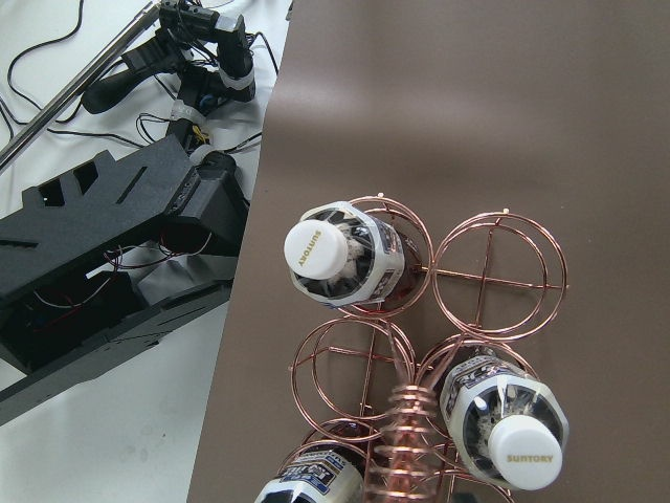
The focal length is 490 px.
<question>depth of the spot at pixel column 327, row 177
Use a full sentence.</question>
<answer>In camera coordinates, the spot at pixel column 327, row 177 has a depth of 47 centimetres.</answer>
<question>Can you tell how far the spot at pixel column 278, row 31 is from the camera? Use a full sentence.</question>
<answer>The distance from the camera to the spot at pixel column 278, row 31 is 60 centimetres.</answer>
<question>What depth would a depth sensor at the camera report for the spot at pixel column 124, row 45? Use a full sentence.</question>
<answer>Looking through the camera, the spot at pixel column 124, row 45 is about 61 centimetres away.</answer>
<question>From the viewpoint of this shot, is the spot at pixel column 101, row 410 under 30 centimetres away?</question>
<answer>no</answer>
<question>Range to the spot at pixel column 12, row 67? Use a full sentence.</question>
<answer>Along the camera's viewing axis, the spot at pixel column 12, row 67 is 67 centimetres out.</answer>
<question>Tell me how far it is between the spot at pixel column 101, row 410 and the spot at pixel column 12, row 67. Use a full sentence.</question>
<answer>Going straight from the spot at pixel column 101, row 410 to the spot at pixel column 12, row 67 covers 49 centimetres.</answer>
